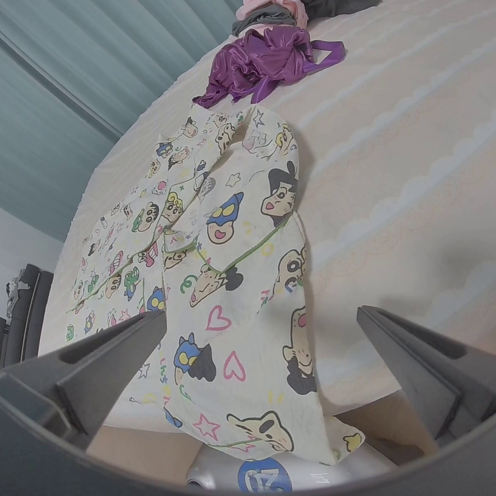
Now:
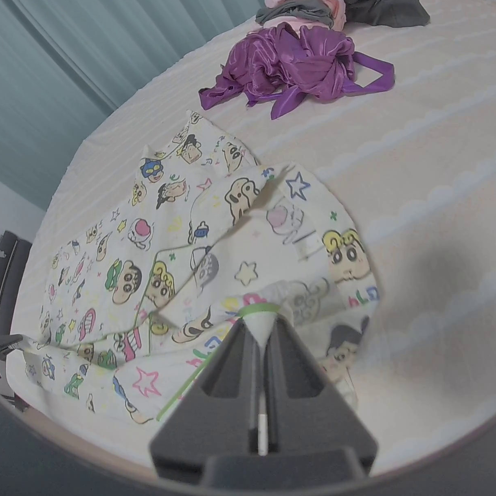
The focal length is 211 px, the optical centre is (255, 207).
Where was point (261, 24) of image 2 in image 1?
[237, 36]
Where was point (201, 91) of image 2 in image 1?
[194, 99]
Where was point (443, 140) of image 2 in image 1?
[383, 83]
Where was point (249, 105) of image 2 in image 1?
[234, 101]
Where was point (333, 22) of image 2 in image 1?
[296, 21]
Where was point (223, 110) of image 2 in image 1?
[215, 110]
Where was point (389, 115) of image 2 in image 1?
[341, 78]
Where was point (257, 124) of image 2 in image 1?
[239, 107]
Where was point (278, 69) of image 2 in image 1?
[251, 67]
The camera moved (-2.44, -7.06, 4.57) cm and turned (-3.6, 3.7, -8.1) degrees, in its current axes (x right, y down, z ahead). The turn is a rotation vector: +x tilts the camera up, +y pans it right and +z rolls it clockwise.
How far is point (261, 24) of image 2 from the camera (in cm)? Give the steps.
Match in image 1: (237, 36)
Lens distortion: too large to triangulate
Depth by eye ≈ 39.2 cm
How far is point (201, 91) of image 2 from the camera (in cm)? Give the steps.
Match in image 1: (194, 99)
Lens distortion: too large to triangulate
Depth by eye ≈ 39.1 cm
